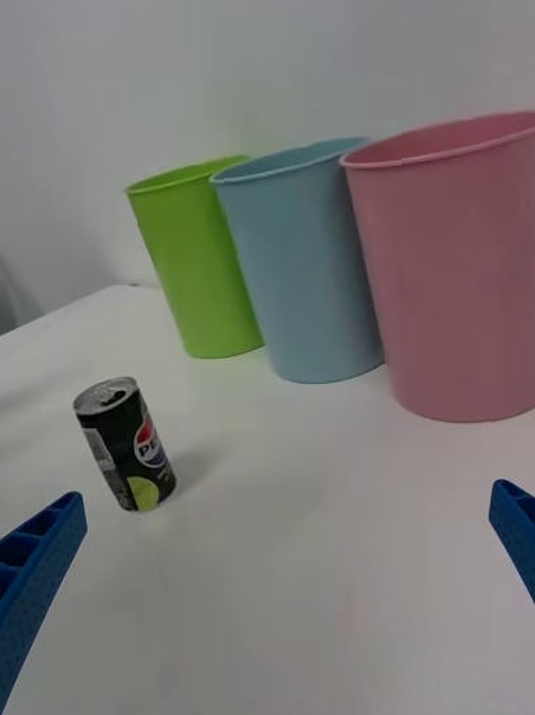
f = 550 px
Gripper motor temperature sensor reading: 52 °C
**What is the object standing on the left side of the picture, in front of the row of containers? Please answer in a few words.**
A black soda can

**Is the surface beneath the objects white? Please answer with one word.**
Yes

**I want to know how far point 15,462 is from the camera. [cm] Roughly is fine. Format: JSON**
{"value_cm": 59}

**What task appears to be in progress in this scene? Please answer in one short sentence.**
The gripper appears to be approaching a drink can, possibly to place it in one of the bins.

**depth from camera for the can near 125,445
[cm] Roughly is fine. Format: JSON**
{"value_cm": 44}

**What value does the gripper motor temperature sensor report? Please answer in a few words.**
52 °C

